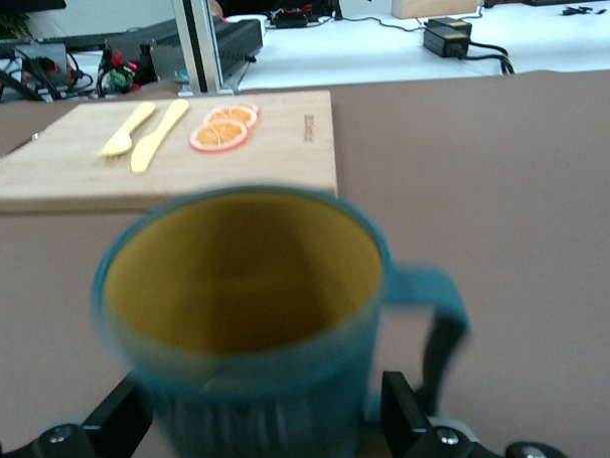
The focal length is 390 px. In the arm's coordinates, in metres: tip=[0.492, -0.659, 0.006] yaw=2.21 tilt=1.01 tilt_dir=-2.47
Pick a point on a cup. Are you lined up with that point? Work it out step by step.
Cup: at (238, 299)
Where the gripper would land if lowered straight down: (266, 393)
Offset right in the image ~ -0.007 m
Offset up in the image ~ 0.015 m
Image right, in the arm's axes = (cos(yaw), sin(yaw)) = (cos(2.21), sin(2.21)) = (-0.597, 0.803)
Image up, in the arm's axes = (-sin(yaw), cos(yaw)) = (-0.803, -0.597)
Move = offset right * image right + offset up * image up = -0.007 * (-0.597, 0.803) + 0.015 * (-0.803, -0.597) = (-0.008, -0.015) m
New position = tip + move = (0.492, -0.659) + (-0.008, -0.015) = (0.484, -0.674) m
Distance to move = sqrt((-0.008)**2 + (-0.015)**2) = 0.017 m
Lined up (within 0.02 m)? 0.017 < 0.02, so yes
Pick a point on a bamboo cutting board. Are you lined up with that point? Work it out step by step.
Bamboo cutting board: at (56, 173)
Where the gripper would land if lowered straight down: (266, 393)
Offset right in the image ~ -0.198 m
Offset up in the image ~ 0.226 m
Image right, in the arm's axes = (cos(yaw), sin(yaw)) = (cos(2.21), sin(2.21)) = (-0.597, 0.803)
Image up, in the arm's axes = (-sin(yaw), cos(yaw)) = (-0.803, -0.597)
Move = offset right * image right + offset up * image up = -0.198 * (-0.597, 0.803) + 0.226 * (-0.803, -0.597) = (-0.063, -0.294) m
New position = tip + move = (0.492, -0.659) + (-0.063, -0.294) = (0.429, -0.953) m
Distance to move = sqrt((-0.063)**2 + (-0.294)**2) = 0.301 m
Lined up (within 0.02 m)? 0.301 >= 0.02, so no
